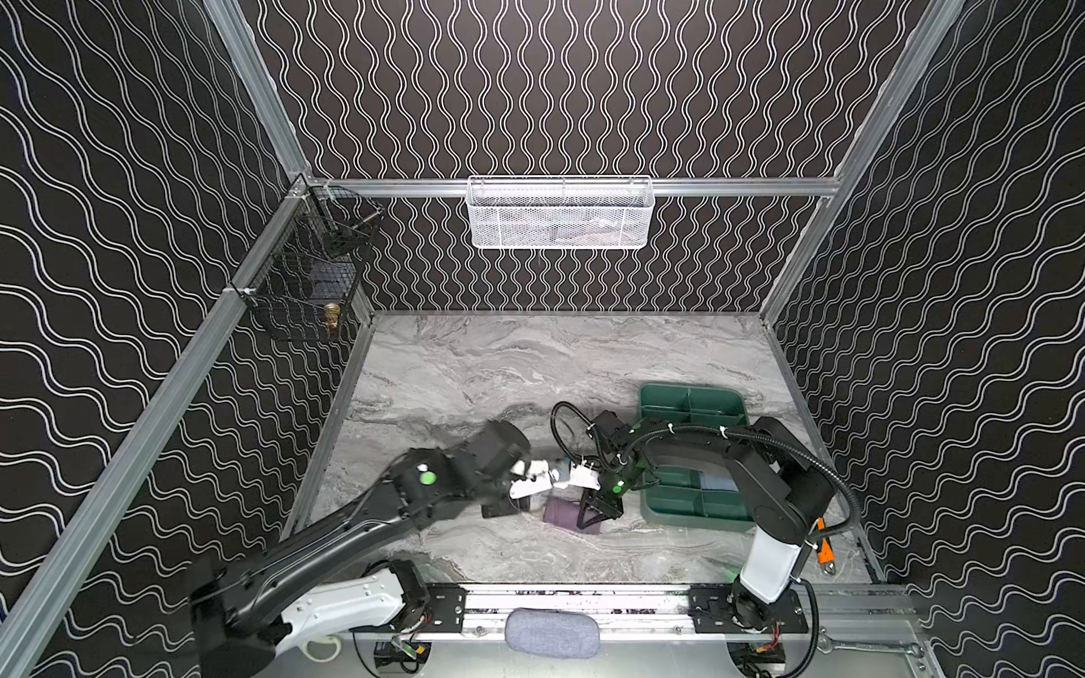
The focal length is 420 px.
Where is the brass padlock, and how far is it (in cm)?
(331, 308), 83.5 cm
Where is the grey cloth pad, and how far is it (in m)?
(539, 631), 0.713 m
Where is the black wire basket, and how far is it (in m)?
(304, 277), 0.950 m
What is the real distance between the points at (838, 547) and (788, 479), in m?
0.501
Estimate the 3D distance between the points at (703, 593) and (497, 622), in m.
0.377
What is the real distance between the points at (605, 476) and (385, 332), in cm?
74.4
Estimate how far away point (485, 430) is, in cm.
53.3
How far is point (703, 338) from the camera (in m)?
1.177
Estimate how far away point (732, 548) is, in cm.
82.8
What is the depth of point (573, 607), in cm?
77.2
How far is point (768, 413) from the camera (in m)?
1.025
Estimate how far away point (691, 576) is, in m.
0.803
